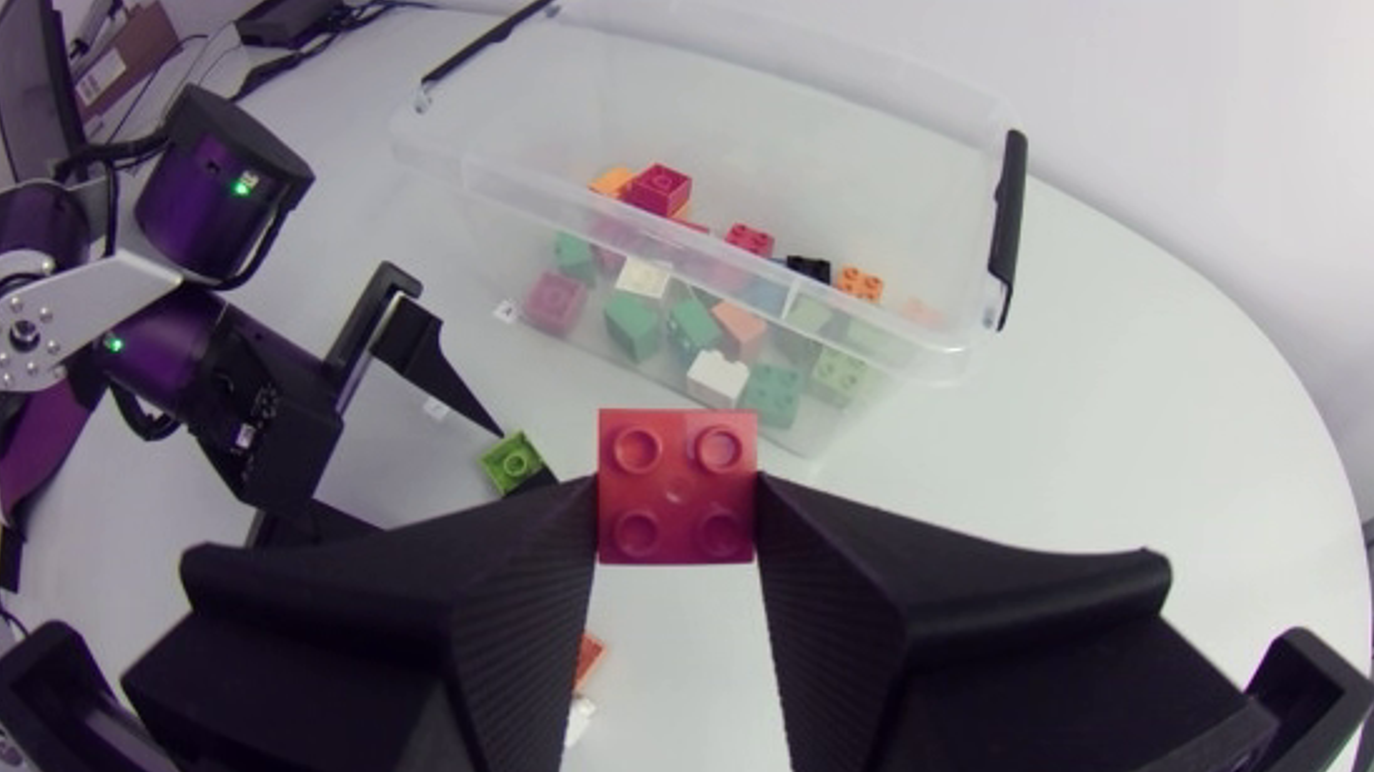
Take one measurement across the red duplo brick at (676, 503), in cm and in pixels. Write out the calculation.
Actual span ≈ 3.1 cm
Endpoints: (676, 409), (676, 565)
Span in the image = 565 − 409 = 156 px
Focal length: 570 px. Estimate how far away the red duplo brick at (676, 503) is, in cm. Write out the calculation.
Depth = focal length × actual span / span in the image = 570 × 3.1 / 156 = 11.3 cm
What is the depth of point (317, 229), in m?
0.44
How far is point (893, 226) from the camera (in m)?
0.34
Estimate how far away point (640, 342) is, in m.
0.31
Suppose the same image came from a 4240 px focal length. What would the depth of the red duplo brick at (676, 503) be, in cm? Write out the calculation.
Depth = focal length × actual span / span in the image = 4240 × 3.1 / 156 = 84.3 cm
